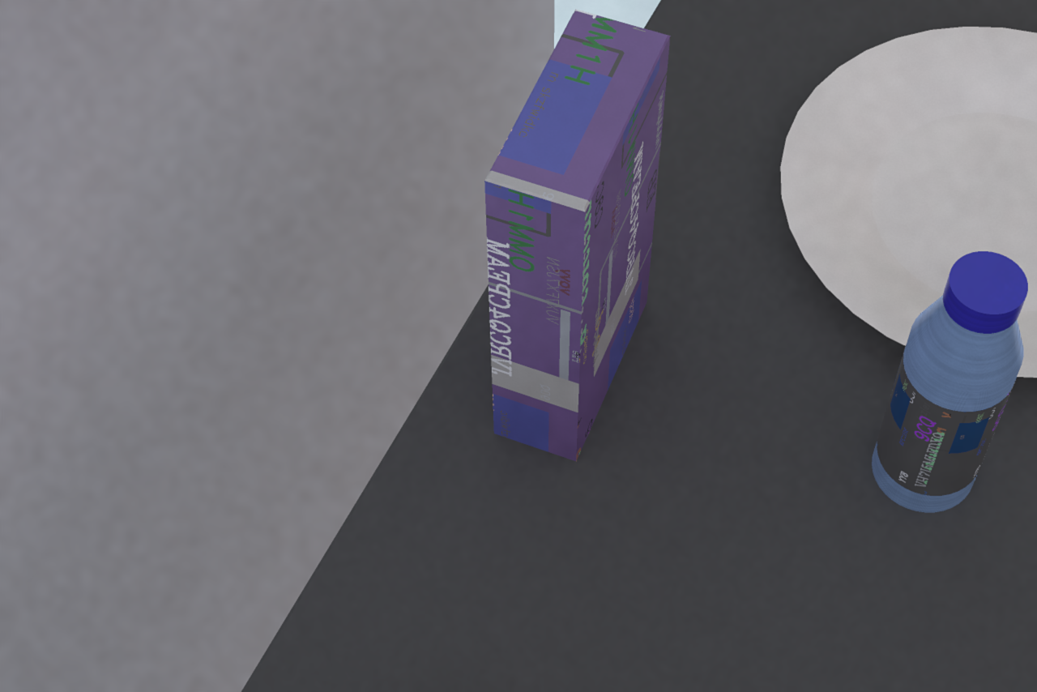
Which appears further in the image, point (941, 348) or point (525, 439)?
point (525, 439)

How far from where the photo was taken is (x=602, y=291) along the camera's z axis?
2.434 feet

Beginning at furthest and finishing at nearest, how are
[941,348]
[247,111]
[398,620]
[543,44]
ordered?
[543,44] > [247,111] > [398,620] > [941,348]

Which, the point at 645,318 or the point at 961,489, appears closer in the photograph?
the point at 961,489

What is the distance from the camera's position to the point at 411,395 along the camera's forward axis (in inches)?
62.99

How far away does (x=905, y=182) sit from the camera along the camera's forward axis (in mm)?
894

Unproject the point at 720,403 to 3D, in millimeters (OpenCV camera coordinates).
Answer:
(93, 26, 828)

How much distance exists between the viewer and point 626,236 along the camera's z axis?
2.478 ft

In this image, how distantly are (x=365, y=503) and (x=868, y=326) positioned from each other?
0.251 meters

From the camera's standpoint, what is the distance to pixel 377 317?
4.734ft

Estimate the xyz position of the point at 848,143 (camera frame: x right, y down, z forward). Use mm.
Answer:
(165, -101, 901)

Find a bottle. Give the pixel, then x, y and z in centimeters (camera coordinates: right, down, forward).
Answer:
(952, 385), at (17.2, 1.6, 71.4)

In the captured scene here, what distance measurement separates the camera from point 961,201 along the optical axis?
888 millimetres

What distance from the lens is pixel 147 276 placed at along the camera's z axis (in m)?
1.048

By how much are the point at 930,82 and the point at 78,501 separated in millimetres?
544

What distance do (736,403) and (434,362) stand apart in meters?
0.820

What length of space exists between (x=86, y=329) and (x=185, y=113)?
0.437 feet

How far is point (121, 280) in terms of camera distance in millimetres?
1020
